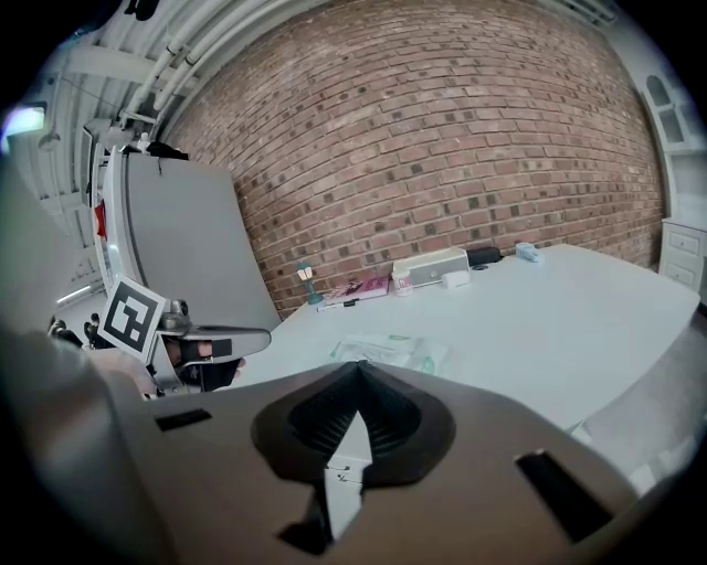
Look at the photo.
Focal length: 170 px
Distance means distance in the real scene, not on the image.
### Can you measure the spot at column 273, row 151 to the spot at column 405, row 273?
Somewhere around 80.6 cm.

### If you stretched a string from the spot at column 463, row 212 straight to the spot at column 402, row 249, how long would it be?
The distance is about 28.2 cm.

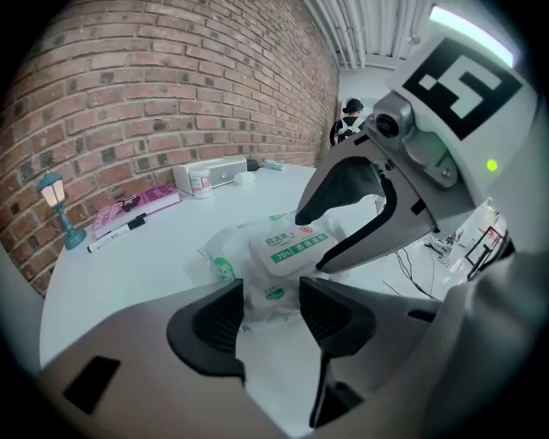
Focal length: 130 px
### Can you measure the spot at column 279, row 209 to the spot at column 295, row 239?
Somewhere around 15.2 cm.

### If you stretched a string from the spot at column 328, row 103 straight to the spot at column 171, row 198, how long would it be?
The distance is about 228.4 cm.

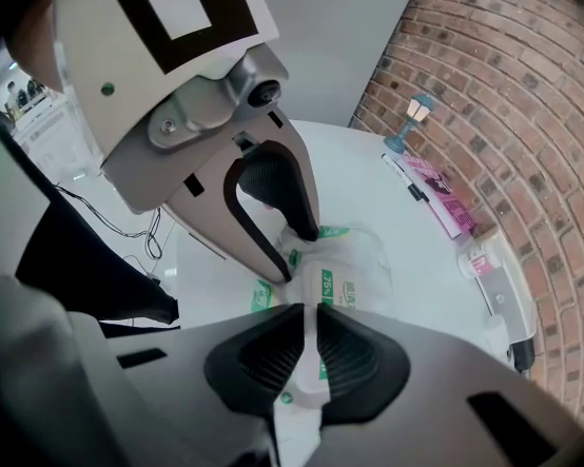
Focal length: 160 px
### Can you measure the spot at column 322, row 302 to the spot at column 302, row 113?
Somewhere around 61.1 cm.

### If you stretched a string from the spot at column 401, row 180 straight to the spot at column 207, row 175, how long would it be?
The distance is about 37.7 cm.

